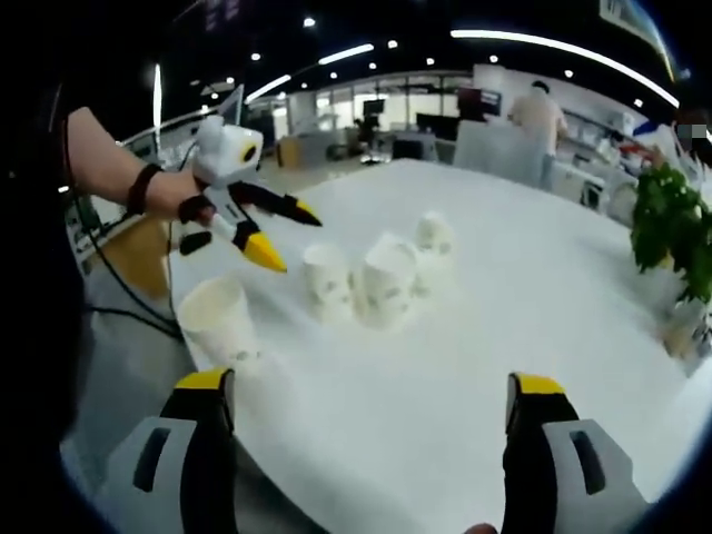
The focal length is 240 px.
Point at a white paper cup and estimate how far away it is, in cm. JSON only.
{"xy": [327, 277], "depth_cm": 25.4}
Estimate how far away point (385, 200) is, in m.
0.632
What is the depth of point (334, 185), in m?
0.797
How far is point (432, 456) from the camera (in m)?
0.149
